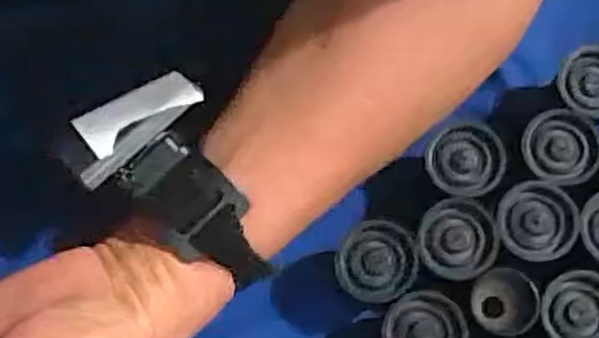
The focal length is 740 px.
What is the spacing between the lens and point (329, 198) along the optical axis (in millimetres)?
326

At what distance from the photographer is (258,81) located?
0.324 m

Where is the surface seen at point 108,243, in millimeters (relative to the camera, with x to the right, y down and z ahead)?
(-78, 31, 308)

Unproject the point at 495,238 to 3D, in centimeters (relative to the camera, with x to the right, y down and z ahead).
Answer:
(8.6, 3.0, 31.7)

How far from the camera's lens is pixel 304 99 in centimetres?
30.6

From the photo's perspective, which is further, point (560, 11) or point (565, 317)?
point (560, 11)

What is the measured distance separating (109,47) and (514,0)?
0.807 feet

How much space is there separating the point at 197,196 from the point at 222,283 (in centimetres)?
3.7

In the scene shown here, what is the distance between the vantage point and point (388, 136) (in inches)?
12.75

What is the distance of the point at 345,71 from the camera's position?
307 millimetres

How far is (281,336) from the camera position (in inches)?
13.38

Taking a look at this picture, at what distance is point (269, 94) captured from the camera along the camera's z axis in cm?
31.4

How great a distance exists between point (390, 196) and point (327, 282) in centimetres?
7.7

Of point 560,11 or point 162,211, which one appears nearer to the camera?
point 162,211

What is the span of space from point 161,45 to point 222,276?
0.190 meters

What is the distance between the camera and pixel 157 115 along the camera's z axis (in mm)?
325

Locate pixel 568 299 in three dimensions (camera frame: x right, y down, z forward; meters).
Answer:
(0.116, 0.056, 0.310)

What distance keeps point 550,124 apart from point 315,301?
5.35 inches

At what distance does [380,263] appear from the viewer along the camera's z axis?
1.050 ft

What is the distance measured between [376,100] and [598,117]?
0.105m
